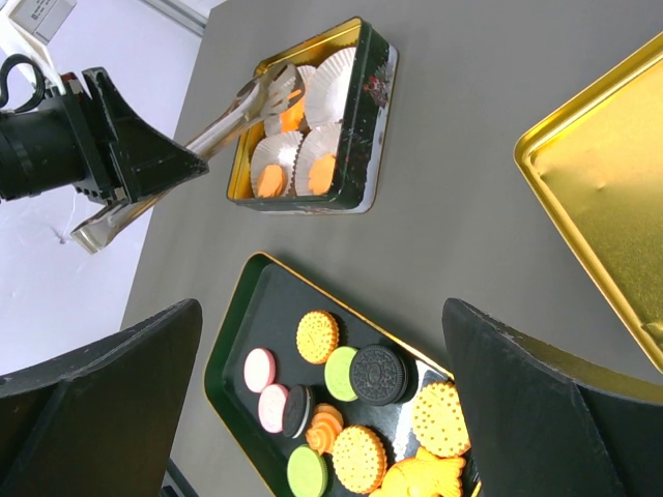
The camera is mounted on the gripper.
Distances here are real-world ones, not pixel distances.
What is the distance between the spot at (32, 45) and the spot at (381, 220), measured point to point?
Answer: About 0.291 metres
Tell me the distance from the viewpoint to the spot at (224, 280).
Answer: About 0.531 metres
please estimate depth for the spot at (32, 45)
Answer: About 0.278 metres
